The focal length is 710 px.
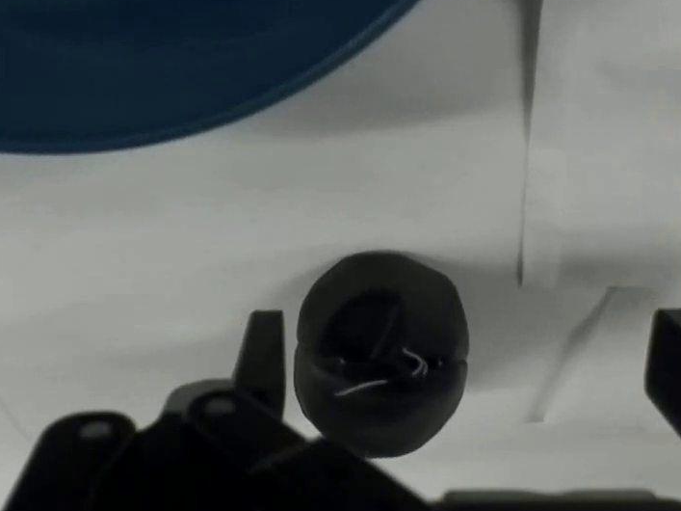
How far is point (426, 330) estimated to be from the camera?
0.699ft

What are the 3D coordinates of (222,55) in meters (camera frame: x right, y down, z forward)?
(-0.022, -0.037, 0.131)

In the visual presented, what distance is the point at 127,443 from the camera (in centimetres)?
10.7

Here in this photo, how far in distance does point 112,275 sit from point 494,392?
149mm

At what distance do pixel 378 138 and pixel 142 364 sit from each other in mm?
124

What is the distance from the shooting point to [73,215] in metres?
0.21

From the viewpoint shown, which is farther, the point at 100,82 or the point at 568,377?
the point at 568,377

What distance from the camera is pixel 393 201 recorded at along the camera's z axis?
0.21 m

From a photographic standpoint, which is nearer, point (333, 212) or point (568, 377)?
point (333, 212)

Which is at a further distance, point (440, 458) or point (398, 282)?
point (440, 458)

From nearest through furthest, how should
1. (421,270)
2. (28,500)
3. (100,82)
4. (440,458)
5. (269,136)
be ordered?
(28,500), (100,82), (269,136), (421,270), (440,458)

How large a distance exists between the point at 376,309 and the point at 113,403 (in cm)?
12.1

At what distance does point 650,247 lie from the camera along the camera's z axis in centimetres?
22.9

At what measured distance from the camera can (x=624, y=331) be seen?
0.835 feet

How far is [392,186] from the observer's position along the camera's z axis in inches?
8.26

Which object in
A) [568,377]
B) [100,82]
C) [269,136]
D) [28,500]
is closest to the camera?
[28,500]

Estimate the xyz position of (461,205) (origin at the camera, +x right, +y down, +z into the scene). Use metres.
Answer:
(0.037, -0.015, 0.215)

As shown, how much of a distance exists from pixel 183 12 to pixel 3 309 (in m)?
0.14

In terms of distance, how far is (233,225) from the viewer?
21.7cm

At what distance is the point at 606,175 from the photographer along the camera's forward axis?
0.689 feet

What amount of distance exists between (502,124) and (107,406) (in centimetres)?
18.0

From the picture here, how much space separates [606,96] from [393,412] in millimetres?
108

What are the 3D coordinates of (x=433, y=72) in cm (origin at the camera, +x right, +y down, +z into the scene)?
(2.5, -4.8, 18.7)
